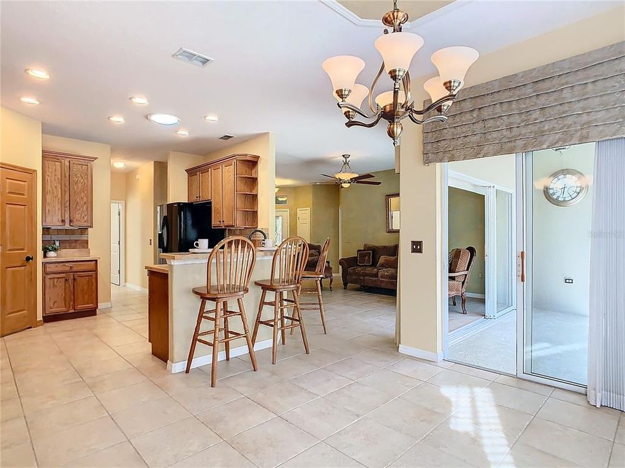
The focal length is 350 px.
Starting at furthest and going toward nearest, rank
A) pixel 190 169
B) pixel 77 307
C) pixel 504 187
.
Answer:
pixel 190 169 > pixel 77 307 > pixel 504 187

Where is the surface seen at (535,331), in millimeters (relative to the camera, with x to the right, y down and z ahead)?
(1826, 797, 2875)

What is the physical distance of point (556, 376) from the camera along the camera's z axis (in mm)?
2740

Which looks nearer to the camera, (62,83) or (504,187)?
(62,83)

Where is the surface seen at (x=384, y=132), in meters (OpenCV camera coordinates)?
(1.07, -1.51, 5.22)

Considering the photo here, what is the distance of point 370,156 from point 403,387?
5059 mm

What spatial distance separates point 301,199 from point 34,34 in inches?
325

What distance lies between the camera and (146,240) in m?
7.33

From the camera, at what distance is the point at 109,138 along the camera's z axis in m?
5.45

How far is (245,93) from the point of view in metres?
3.73

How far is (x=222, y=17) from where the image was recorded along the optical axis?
94.8 inches

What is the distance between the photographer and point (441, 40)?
2.74m

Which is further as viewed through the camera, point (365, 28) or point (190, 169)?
point (190, 169)

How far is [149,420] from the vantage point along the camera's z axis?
2229 millimetres

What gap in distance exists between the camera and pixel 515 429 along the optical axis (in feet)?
6.95

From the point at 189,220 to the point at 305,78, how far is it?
12.0 ft

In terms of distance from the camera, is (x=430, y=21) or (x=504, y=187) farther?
(x=504, y=187)

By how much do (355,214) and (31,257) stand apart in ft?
22.3

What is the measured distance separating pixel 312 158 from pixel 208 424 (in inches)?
221

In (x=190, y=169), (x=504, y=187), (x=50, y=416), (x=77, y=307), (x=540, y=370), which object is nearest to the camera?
(x=50, y=416)

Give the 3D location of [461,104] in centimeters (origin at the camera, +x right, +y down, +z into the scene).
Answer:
(129, -113, 305)

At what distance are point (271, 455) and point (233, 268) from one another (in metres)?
1.71

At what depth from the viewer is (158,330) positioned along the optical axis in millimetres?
3346
